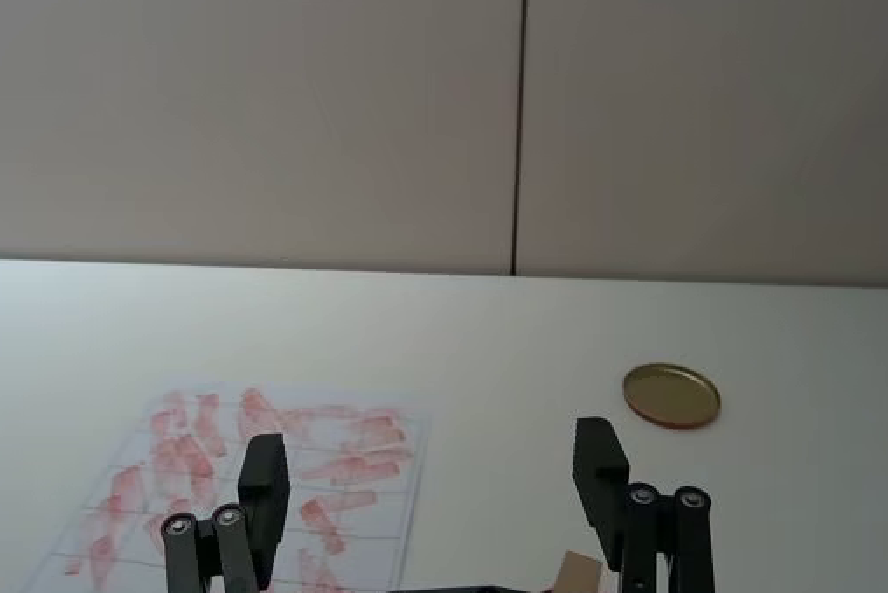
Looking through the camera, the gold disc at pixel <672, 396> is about 48.2 cm away.
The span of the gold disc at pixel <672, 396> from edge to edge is 6.5 cm.
